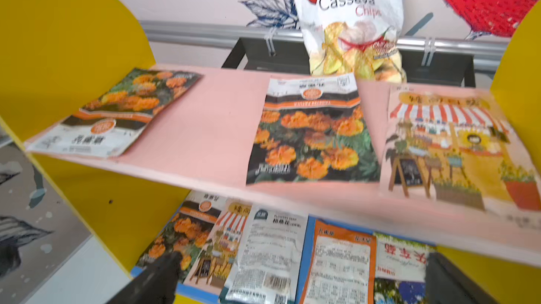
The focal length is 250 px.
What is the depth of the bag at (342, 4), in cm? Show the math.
Real size ≈ 16.1 cm
Opposite edges: (295, 6), (402, 3)
Apparent size = sqrt((402 - 295)^2 + (6 - 3)^2) = 107 px
Distance = focal length * real size / apparent size = 250 * 16.1 / 107 = 37.6 cm
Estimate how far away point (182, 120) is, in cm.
28.2
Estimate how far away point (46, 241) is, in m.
0.598
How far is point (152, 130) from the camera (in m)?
0.271
